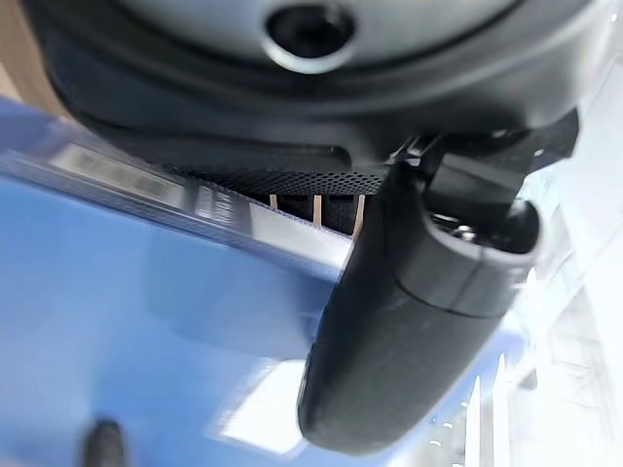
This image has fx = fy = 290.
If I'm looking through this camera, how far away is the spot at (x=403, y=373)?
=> 0.075 metres
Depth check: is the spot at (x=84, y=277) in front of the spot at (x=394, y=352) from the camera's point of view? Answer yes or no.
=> no
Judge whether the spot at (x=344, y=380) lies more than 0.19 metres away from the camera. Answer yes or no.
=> no
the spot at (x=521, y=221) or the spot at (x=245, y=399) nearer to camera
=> the spot at (x=521, y=221)
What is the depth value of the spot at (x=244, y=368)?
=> 0.121 metres
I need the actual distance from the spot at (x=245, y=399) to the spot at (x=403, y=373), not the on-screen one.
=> 0.087 metres
